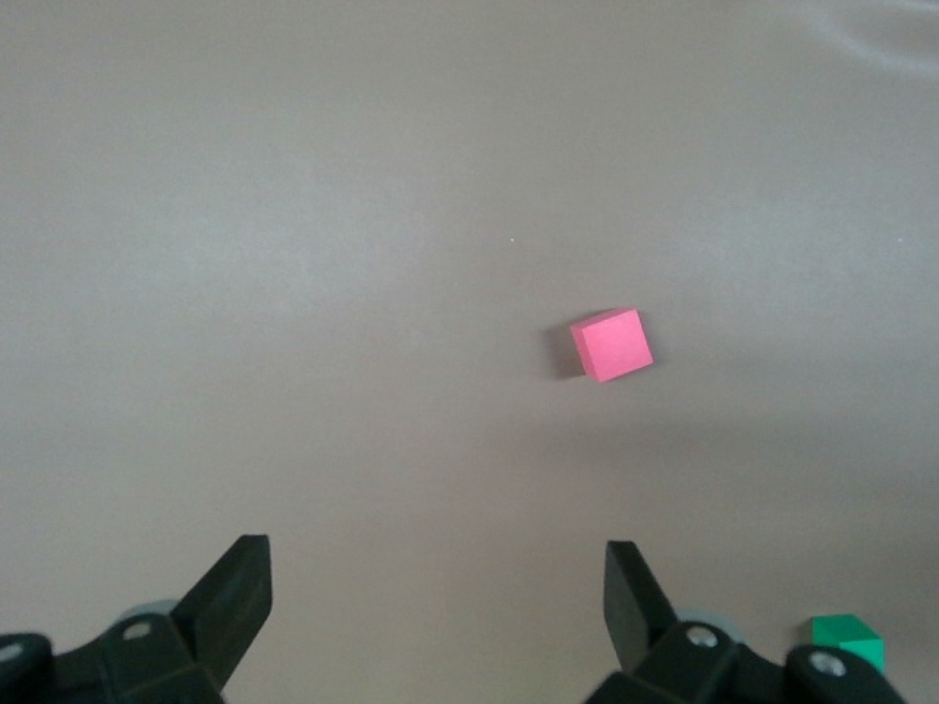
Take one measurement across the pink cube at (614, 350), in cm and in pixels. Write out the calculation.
Physical span ≈ 6.5 cm
Edge pixels: (602, 314), (622, 374)
Span in pixels = √((622 − 602)² + (374 − 314)²) = 63 px
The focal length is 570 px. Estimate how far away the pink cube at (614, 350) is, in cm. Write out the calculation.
Distance = focal length × physical span / span in pixels = 570 × 6.5 / 63 = 58.8 cm
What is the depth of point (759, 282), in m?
0.63
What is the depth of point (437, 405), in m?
0.64
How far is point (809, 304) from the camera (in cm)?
63.6
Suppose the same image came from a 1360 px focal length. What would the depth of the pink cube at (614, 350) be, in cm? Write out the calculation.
Distance = focal length × physical span / span in pixels = 1360 × 6.5 / 63 = 140.3 cm
